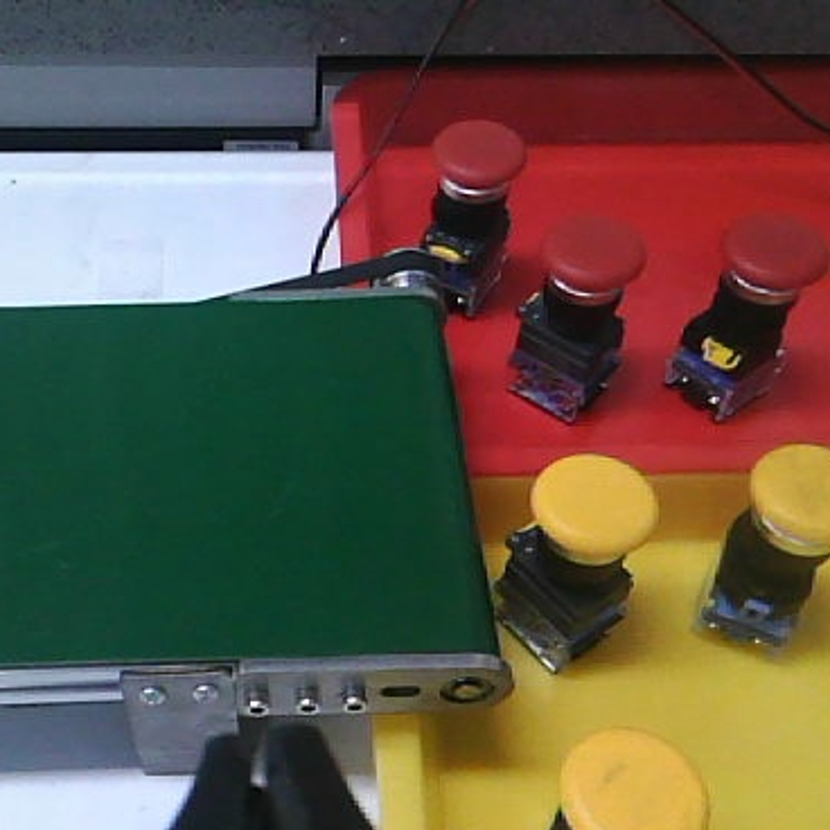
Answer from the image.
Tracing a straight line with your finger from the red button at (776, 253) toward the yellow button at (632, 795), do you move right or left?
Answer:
Left
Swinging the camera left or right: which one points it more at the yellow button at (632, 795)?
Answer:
Right
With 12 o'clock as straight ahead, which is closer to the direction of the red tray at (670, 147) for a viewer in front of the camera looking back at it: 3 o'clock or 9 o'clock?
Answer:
9 o'clock
